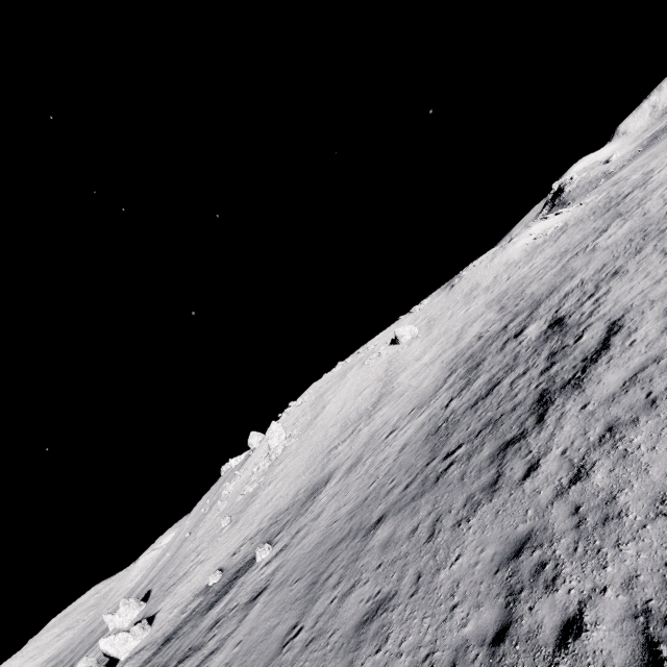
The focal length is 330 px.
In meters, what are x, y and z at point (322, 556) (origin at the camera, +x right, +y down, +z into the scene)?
(-0.46, 9.36, 14.02)

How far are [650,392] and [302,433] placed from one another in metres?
40.3

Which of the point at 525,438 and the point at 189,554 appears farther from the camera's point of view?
the point at 189,554

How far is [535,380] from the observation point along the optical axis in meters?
12.7

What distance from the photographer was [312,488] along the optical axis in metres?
26.3

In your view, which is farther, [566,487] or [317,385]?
[317,385]

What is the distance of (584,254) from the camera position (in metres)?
24.1

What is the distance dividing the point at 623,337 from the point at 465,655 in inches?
398

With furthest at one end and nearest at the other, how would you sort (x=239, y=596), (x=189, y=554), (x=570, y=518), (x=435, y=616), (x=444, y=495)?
(x=189, y=554), (x=239, y=596), (x=444, y=495), (x=435, y=616), (x=570, y=518)

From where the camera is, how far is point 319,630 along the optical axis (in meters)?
9.56

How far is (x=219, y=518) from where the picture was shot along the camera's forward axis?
136 feet

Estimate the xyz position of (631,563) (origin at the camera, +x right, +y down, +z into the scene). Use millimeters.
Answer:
(4402, 3400, 4934)

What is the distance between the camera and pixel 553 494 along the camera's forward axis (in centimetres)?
721

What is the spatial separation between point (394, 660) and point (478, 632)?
2.06 m

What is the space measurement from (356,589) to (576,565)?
6.64m

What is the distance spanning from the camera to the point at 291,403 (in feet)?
202

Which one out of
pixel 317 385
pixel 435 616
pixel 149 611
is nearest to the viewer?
pixel 435 616

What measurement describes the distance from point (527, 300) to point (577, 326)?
1185 centimetres

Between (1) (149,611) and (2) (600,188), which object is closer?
(1) (149,611)

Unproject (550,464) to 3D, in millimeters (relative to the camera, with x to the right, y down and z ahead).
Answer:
(5284, 3180, 8109)

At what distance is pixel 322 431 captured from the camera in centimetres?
3909

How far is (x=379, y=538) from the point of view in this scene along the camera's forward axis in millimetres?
11500

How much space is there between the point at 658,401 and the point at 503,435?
14.7 ft
